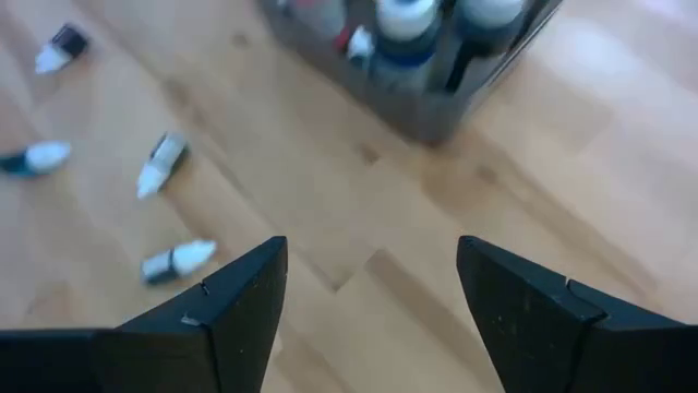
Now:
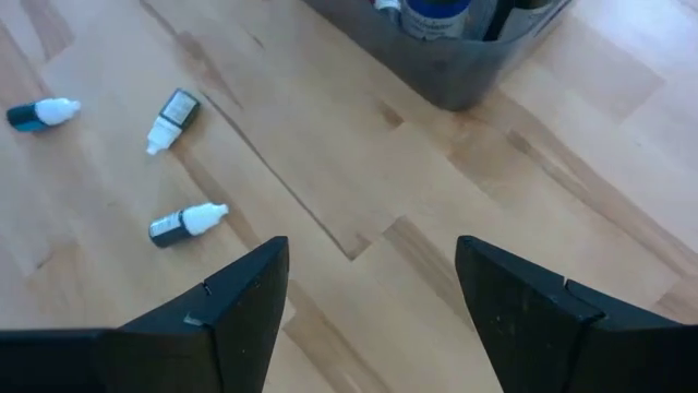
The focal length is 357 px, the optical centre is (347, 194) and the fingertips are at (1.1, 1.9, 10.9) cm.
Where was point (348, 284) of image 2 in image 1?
[333, 313]
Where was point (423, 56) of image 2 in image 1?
[392, 101]
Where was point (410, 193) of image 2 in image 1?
[388, 226]
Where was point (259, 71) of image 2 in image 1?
[242, 113]
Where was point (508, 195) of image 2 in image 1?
[480, 225]
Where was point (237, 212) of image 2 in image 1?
[224, 249]
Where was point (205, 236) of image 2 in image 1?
[195, 273]
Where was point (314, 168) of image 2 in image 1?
[297, 204]
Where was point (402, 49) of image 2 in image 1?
[374, 94]
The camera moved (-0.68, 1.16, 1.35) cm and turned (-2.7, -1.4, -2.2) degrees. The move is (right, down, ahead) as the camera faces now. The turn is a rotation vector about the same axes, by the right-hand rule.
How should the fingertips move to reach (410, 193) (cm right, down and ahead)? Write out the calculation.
Same point in image 1: (388, 226)
Lens distortion: small
Without the rotation = (388, 226) rotated by (2.7, 1.4, 2.2) degrees = (396, 211)
Shift in y = 211 - 193 = 18 px
Pixels from centre = 211 - 194 = 17 px
Depth = (focal length * move down - pixels from centre * move ahead) / shift = (357 * 1.16 - 17 * 1.35) / 18 = (414.12 - 22.95) / 18 = 391.17 / 18 = 21.7 cm
Right of the camera = (x - centre x) * depth / focal length = (410 - 347) * 21.7 / 357 = 3.8 cm
Down from the camera = (y - centre y) * depth / focal length = (193 - 194) * 21.7 / 357 = -0.1 cm
From the fingertips = (right, down, depth) - fingertips = (3.8, -0.1, 21.7) - (1.1, 1.9, 10.9) = (2.7, -2.0, 10.8) cm
Would closing now pinch that exact spot? no
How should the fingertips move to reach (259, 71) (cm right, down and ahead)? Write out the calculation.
Same point in image 1: (242, 113)
Lens distortion: small
Without the rotation = (242, 113) rotated by (2.7, 1.4, 2.2) degrees = (254, 92)
Shift in y = 92 - 71 = 21 px
Pixels from centre = 92 - 194 = -102 px
Depth = (focal length * move down - pixels from centre * move ahead) / shift = (357 * 1.16 - (-102) * 1.35) / 21 = (414.12 - (-137.7)) / 21 = 551.82 / 21 = 26.3 cm
Right of the camera = (x - centre x) * depth / focal length = (259 - 347) * 26.3 / 357 = -6.5 cm
Down from the camera = (y - centre y) * depth / focal length = (71 - 194) * 26.3 / 357 = -9.1 cm
From the fingertips = (right, down, depth) - fingertips = (-6.5, -9.1, 26.3) - (1.1, 1.9, 10.9) = (-7.6, -11.0, 15.4) cm
Would closing now pinch that exact spot? no
